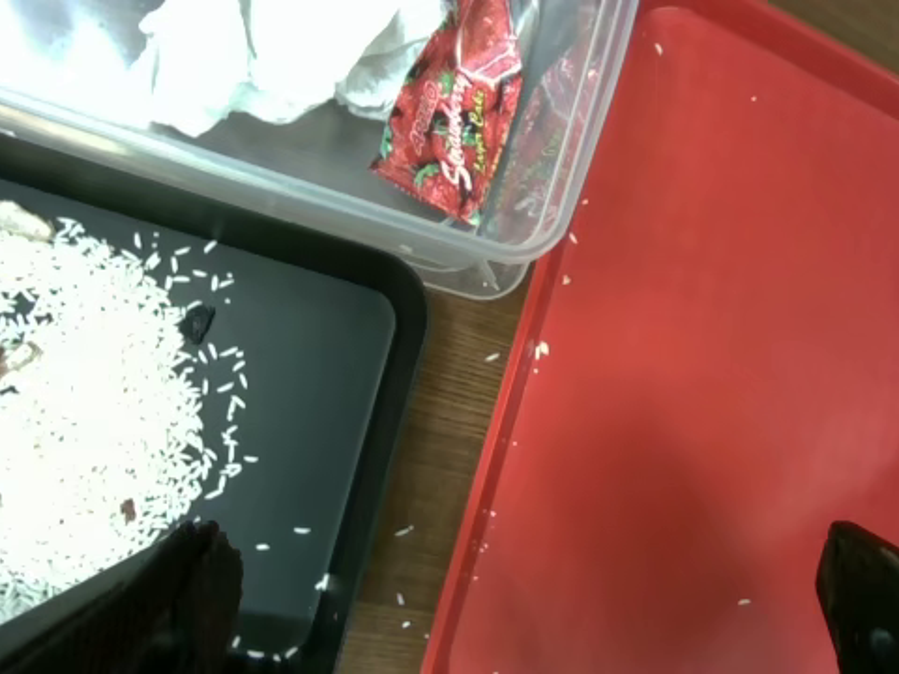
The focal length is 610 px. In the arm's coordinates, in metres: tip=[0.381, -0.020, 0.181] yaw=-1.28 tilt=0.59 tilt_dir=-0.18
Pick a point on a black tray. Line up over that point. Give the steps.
Black tray: pixel (326, 315)
Going straight down, the gripper lands at: (407, 438)
Offset right in the picture ≈ -0.037 m
Offset up in the picture ≈ 0.055 m
Picture right, in the arm's axes = (cos(yaw), sin(yaw)) = (cos(-1.28), sin(-1.28)) = (0.287, -0.958)
Picture up, in the arm's axes = (-sin(yaw), cos(yaw)) = (0.958, 0.287)
Move = offset right × picture right + offset up × picture up = -0.037 × (0.287, -0.958) + 0.055 × (0.958, 0.287) = (0.042, 0.051) m
New position = tip + move = (0.381, -0.020) + (0.042, 0.051) = (0.423, 0.031) m
Length of the move = √(0.042² + 0.051²) = 0.066 m
Lined up before the move (within 0.02 m)? 0.066 ≥ 0.02, so no
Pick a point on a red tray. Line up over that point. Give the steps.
Red tray: pixel (766, 311)
Going straight down, the gripper lands at: (407, 438)
Offset right in the picture ≈ 0.194 m
Offset up in the picture ≈ 0.065 m
Picture right, in the arm's axes = (cos(yaw), sin(yaw)) = (cos(-1.28), sin(-1.28)) = (0.287, -0.958)
Picture up, in the arm's axes = (-sin(yaw), cos(yaw)) = (0.958, 0.287)
Move = offset right × picture right + offset up × picture up = 0.194 × (0.287, -0.958) + 0.065 × (0.958, 0.287) = (0.118, -0.167) m
New position = tip + move = (0.381, -0.020) + (0.118, -0.167) = (0.499, -0.187) m
Length of the move = √(0.118² + (-0.167)²) = 0.204 m
Lined up before the move (within 0.02 m)? 0.204 ≥ 0.02, so no
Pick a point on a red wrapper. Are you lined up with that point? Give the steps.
Red wrapper: pixel (459, 96)
Going straight down, the gripper lands at: (407, 438)
Offset right in the picture ≈ 0.018 m
Offset up in the picture ≈ 0.153 m
Picture right, in the arm's axes = (cos(yaw), sin(yaw)) = (cos(-1.28), sin(-1.28)) = (0.287, -0.958)
Picture up, in the arm's axes = (-sin(yaw), cos(yaw)) = (0.958, 0.287)
Move = offset right × picture right + offset up × picture up = 0.018 × (0.287, -0.958) + 0.153 × (0.958, 0.287) = (0.152, 0.027) m
New position = tip + move = (0.381, -0.020) + (0.152, 0.027) = (0.533, 0.007) m
Length of the move = √(0.152² + 0.027²) = 0.154 m
Lined up (within 0.02 m)? 0.154 ≥ 0.02, so no
